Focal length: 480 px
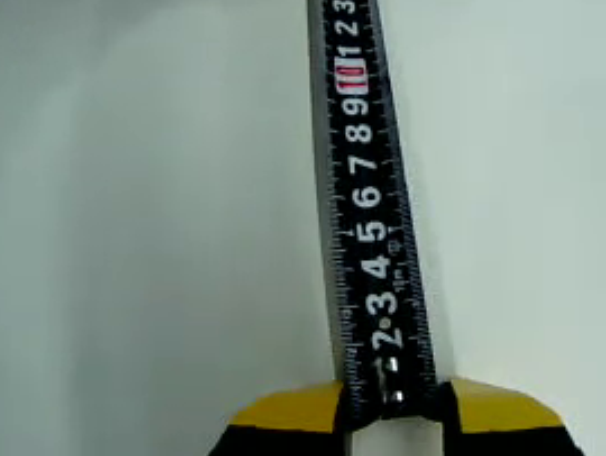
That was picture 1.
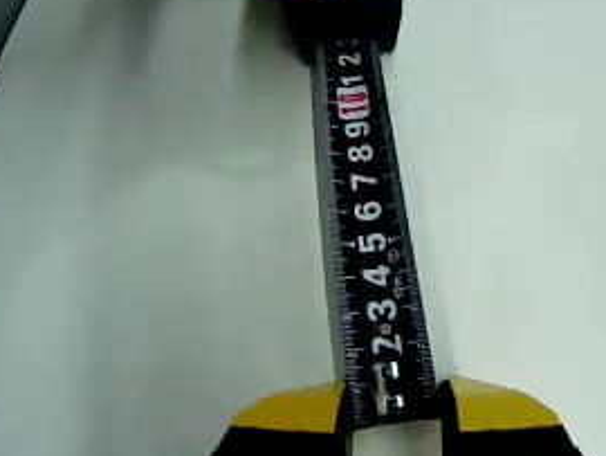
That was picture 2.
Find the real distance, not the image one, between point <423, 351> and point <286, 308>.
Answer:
0.05 m
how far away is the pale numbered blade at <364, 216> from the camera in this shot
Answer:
0.14 m
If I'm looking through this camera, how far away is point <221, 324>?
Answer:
0.15 m
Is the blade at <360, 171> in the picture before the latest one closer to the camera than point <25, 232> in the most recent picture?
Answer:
yes
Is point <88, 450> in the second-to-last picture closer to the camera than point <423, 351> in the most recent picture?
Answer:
no
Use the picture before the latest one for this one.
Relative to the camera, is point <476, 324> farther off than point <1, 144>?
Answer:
no
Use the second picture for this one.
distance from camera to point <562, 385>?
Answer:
0.12 m
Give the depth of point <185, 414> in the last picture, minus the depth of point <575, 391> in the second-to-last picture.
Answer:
0.02 m
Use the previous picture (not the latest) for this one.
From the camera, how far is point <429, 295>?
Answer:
0.13 m
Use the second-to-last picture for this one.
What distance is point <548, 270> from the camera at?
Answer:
0.13 m
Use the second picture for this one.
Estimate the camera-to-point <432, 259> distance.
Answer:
0.14 m
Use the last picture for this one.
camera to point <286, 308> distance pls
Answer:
0.15 m
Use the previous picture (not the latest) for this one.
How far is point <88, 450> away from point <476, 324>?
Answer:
0.14 m
